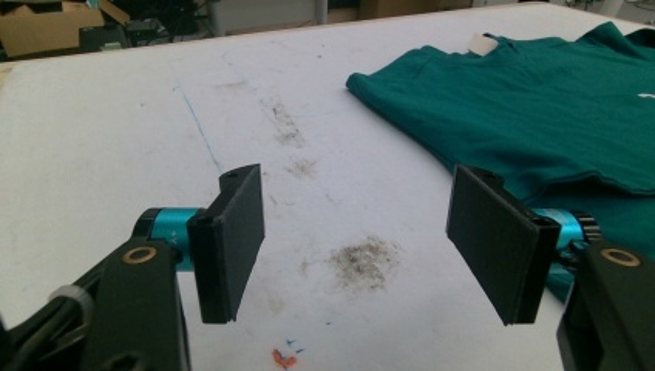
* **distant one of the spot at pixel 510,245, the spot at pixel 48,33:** the spot at pixel 48,33
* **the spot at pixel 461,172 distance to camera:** 103mm
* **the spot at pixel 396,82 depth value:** 291mm
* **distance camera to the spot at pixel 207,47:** 365mm
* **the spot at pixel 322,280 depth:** 146mm
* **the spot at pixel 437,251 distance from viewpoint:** 160mm
